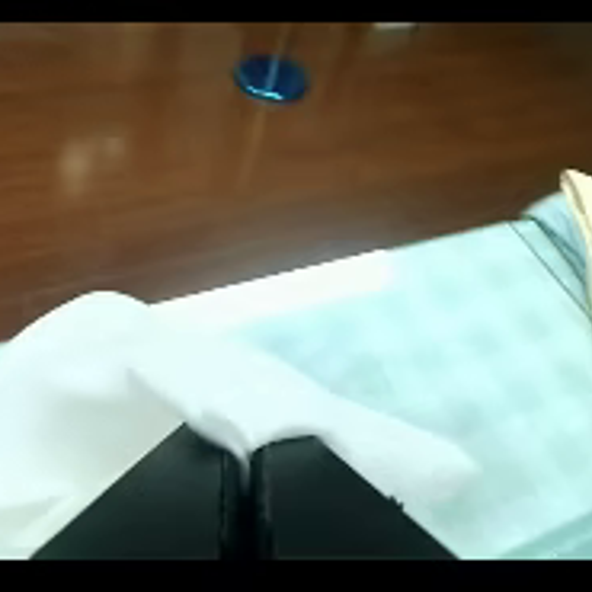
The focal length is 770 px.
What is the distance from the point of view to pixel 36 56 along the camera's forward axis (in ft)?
5.146

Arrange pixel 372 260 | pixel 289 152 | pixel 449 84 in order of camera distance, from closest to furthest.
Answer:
pixel 372 260 → pixel 289 152 → pixel 449 84

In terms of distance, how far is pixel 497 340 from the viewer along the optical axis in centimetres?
88.8

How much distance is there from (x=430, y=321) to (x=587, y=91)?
1.456 metres

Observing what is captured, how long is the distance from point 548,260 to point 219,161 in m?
0.728

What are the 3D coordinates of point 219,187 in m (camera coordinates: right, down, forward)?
(-0.146, -0.207, 1.461)

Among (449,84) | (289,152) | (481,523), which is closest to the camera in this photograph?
(481,523)

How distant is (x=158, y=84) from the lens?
160.5 centimetres

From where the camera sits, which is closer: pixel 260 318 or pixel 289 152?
pixel 260 318

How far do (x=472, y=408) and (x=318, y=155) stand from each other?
0.891 metres

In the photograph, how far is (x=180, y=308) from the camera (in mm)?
799

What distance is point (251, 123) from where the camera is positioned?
160.3cm

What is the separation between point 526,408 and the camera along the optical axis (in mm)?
837

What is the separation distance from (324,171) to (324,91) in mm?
273

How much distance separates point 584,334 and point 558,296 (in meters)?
0.059

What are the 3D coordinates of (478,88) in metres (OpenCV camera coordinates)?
(0.450, -0.515, 1.933)

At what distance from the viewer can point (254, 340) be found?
31.52 inches

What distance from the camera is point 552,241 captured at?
102.2cm

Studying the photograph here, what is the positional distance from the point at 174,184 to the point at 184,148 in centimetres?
10.1

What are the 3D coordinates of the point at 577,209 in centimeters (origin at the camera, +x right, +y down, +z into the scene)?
(37.0, -11.4, 103.5)

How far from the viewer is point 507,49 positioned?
2.098 metres

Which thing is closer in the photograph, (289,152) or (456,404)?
(456,404)

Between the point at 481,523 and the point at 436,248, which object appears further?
the point at 436,248
